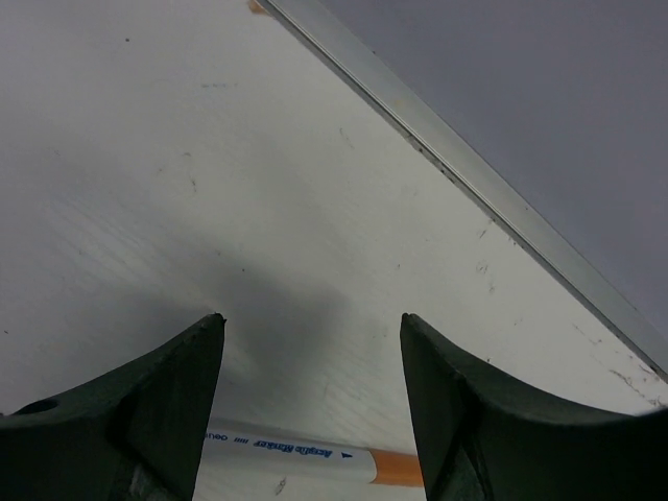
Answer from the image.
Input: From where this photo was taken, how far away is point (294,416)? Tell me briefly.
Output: 16.6 centimetres from the camera.
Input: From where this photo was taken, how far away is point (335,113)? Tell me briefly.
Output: 18.5 centimetres from the camera.
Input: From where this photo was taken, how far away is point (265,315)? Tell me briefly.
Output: 16.5 centimetres from the camera.
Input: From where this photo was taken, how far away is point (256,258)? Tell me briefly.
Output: 16.5 centimetres from the camera.
